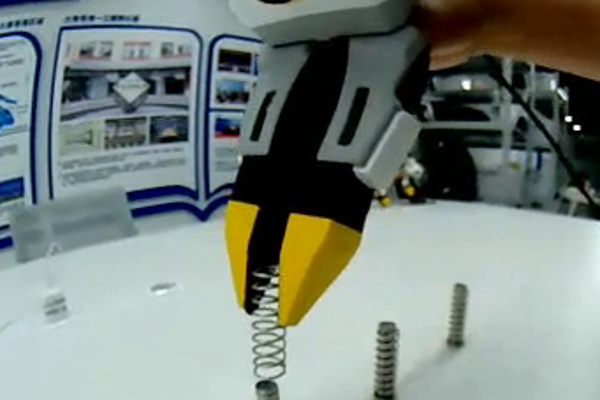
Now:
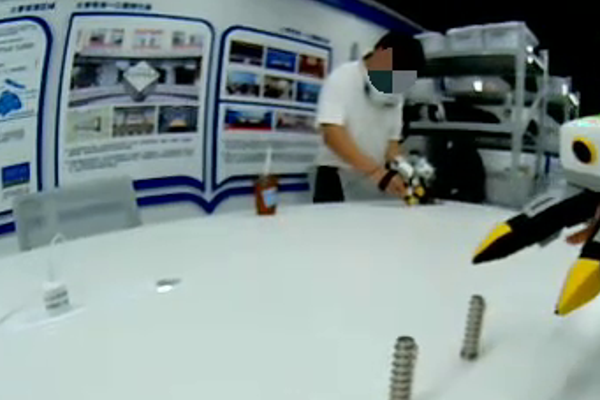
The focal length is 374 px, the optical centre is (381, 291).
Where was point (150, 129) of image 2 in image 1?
[142, 140]
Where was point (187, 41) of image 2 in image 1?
[175, 51]
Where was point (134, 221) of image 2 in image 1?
[129, 231]
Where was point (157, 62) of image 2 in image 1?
[147, 73]
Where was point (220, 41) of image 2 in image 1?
[209, 50]
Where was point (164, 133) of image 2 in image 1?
[156, 143]
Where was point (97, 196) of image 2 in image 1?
[92, 208]
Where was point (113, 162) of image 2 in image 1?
[106, 174]
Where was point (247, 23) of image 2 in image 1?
[234, 32]
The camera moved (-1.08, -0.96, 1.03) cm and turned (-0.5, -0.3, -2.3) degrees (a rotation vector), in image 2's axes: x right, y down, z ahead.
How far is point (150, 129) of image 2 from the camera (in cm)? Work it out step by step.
In image 1: (142, 140)
Lens distortion: too large to triangulate
Depth ≈ 165.4 cm
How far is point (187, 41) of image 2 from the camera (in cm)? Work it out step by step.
In image 1: (175, 51)
Lens distortion: too large to triangulate
Depth ≈ 160.0 cm
